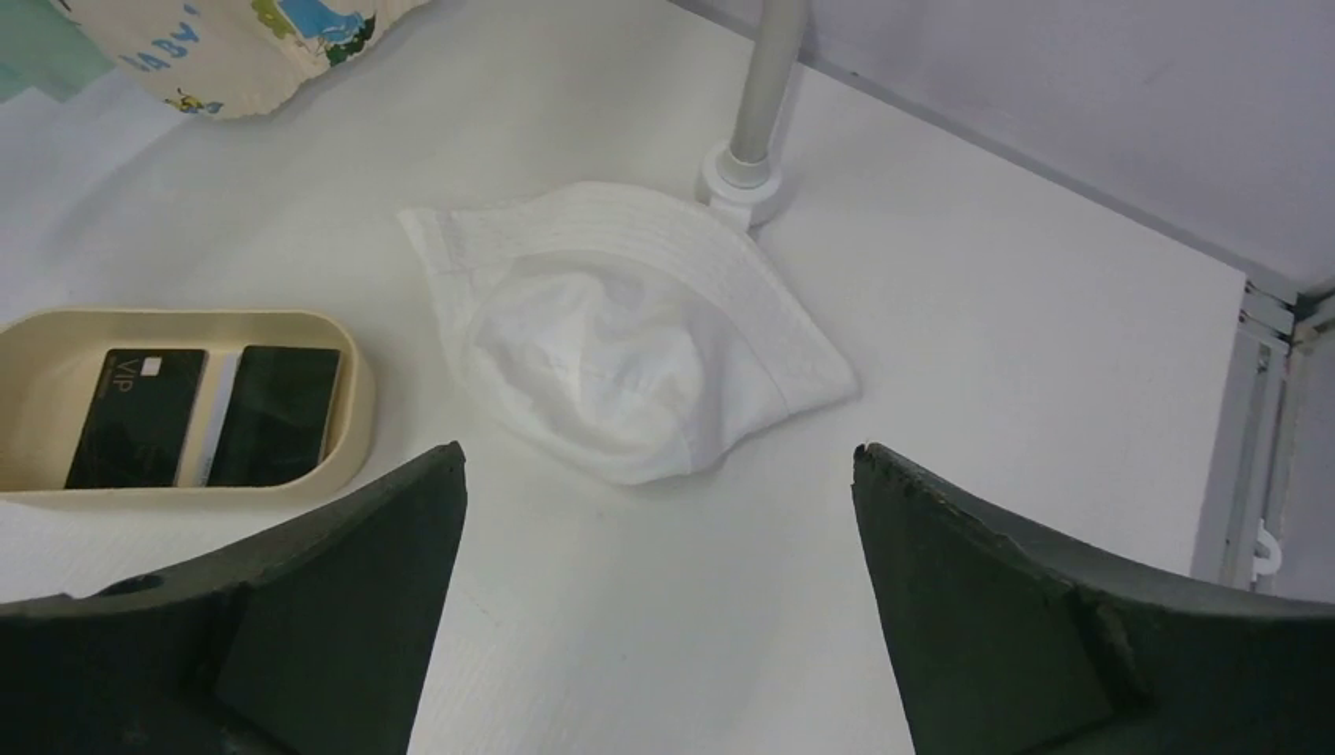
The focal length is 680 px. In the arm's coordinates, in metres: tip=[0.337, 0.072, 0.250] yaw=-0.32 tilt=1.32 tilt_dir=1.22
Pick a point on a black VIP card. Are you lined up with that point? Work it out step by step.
Black VIP card: pixel (131, 441)
Where the gripper would land, going straight down: (616, 596)
Gap right in the picture ≈ -0.265 m
Gap up in the picture ≈ 0.076 m
Picture right, in the arm's axes = (cos(yaw), sin(yaw)) = (cos(-0.32), sin(-0.32)) = (0.949, -0.315)
Picture up, in the arm's axes = (-sin(yaw), cos(yaw)) = (0.315, 0.949)
Move = gap right · picture right + gap up · picture up = -0.265 · (0.949, -0.315) + 0.076 · (0.315, 0.949) = (-0.228, 0.156) m
Goal = tip + move = (0.337, 0.072) + (-0.228, 0.156) = (0.109, 0.228) m
Distance to move = √((-0.228)² + 0.156²) = 0.276 m
Lined up (within 0.02 m)? 0.276 ≥ 0.02, so no
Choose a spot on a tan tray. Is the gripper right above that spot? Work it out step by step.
Tan tray: pixel (57, 342)
Where the gripper would land, going straight down: (616, 596)
Gap right in the picture ≈ -0.309 m
Gap up in the picture ≈ 0.126 m
Picture right, in the arm's axes = (cos(yaw), sin(yaw)) = (cos(-0.32), sin(-0.32)) = (0.949, -0.315)
Picture up, in the arm's axes = (-sin(yaw), cos(yaw)) = (0.315, 0.949)
Move = gap right · picture right + gap up · picture up = -0.309 · (0.949, -0.315) + 0.126 · (0.315, 0.949) = (-0.254, 0.217) m
Goal = tip + move = (0.337, 0.072) + (-0.254, 0.217) = (0.083, 0.289) m
Distance to move = √((-0.254)² + 0.217²) = 0.334 m
Lined up (within 0.02 m)? 0.334 ≥ 0.02, so no
